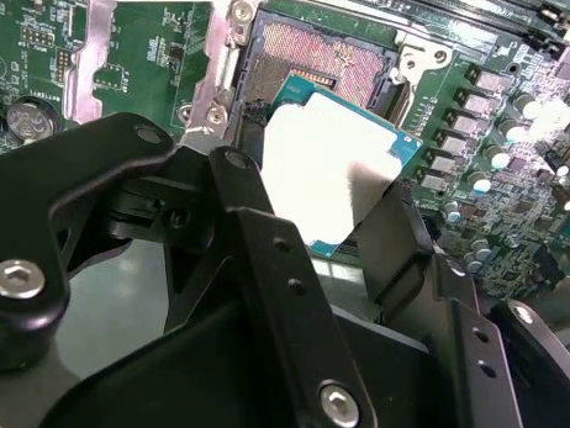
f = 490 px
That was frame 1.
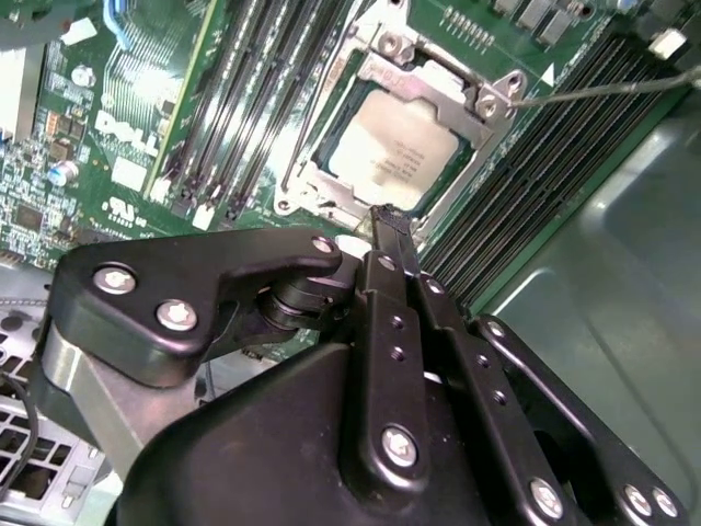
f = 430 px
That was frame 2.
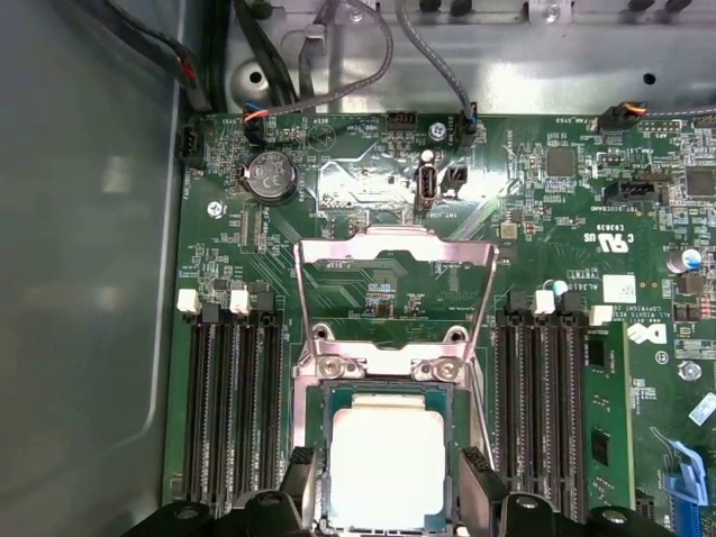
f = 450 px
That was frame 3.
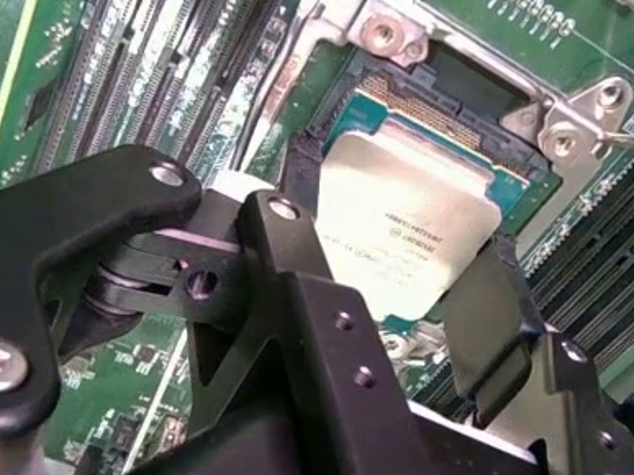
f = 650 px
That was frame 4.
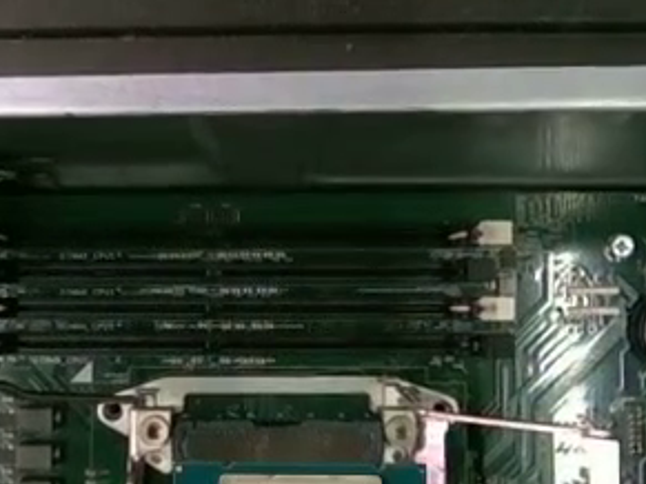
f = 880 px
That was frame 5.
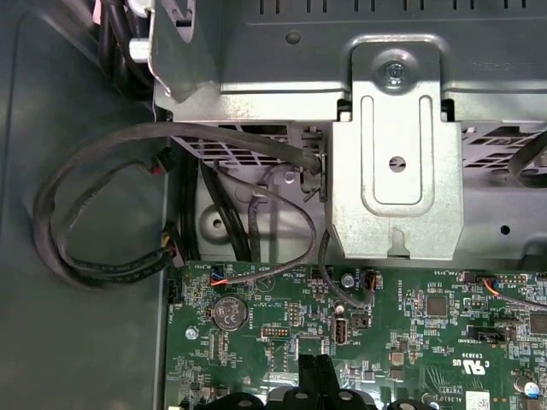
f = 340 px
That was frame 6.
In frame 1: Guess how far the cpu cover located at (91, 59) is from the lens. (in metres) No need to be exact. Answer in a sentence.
It's about 0.15 m away.
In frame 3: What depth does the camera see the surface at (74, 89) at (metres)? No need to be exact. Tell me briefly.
Maybe 0.13 m.
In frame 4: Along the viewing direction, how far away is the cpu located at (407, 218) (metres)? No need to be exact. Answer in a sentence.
The cpu located at (407, 218) sits about 0.15 m away.
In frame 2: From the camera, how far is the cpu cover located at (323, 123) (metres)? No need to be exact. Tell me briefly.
Roughly 0.17 m from the viewpoint.
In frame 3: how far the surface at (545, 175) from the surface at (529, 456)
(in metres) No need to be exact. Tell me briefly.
roughly 0.11 m
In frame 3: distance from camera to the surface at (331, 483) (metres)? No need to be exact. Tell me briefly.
Close to 0.17 m.
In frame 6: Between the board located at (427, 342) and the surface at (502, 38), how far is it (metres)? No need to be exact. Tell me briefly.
Roughly 0.16 m.
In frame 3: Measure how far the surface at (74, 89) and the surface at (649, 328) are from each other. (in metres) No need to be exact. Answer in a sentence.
It comes to 0.22 m.
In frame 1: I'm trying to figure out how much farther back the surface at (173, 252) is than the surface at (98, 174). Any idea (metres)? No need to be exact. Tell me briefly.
Close to 0.03 m.
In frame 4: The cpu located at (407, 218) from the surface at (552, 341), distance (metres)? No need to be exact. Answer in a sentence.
It's about 0.04 m.
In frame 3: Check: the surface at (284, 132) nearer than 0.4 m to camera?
yep
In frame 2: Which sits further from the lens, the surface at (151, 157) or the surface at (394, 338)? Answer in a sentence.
The farther one is the surface at (151, 157).
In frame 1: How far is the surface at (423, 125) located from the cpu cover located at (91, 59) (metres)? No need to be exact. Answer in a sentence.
I'd say 0.14 m.
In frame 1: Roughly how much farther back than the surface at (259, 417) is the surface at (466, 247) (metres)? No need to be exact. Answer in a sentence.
The surface at (466, 247) is 0.19 m farther back.
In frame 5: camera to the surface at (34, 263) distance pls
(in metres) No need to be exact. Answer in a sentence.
The surface at (34, 263) sits about 0.25 m away.
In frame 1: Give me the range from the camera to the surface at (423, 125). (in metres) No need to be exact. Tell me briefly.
0.22 m.
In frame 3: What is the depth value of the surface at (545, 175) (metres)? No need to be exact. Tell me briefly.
Estimated at 0.19 m.
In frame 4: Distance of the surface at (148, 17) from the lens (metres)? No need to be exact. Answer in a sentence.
It's roughly 0.13 m from the lens.
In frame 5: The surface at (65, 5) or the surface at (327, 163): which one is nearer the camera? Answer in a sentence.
The surface at (65, 5) is closer to the camera.
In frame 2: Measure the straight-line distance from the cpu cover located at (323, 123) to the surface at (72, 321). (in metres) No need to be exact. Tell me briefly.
Looks like 0.13 m.
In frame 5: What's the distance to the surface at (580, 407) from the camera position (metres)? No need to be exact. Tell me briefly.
Maybe 0.26 m.
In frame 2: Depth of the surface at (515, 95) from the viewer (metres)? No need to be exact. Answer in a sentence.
It's roughly 0.17 m from the lens.
